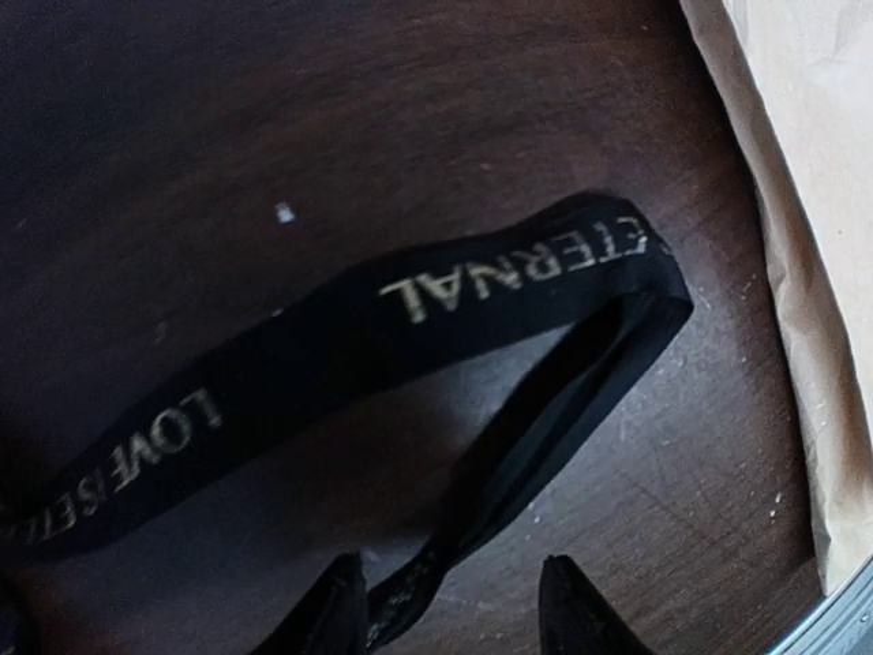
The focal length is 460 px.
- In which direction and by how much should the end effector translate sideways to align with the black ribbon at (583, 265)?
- Probably 27 mm right.
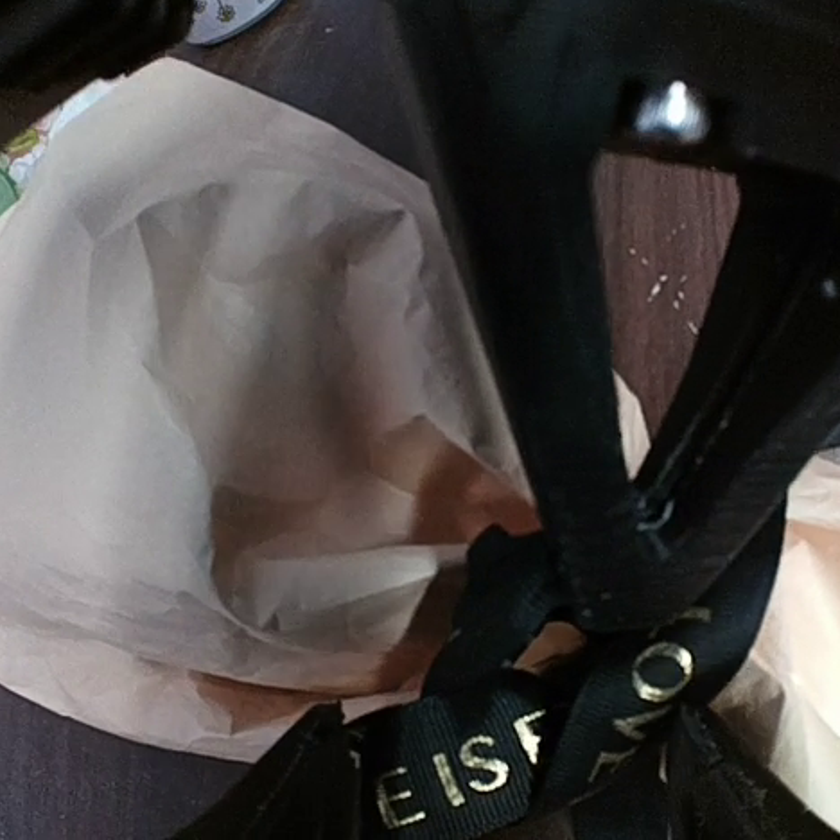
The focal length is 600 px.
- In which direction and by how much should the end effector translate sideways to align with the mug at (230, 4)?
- Probably 171 mm left.
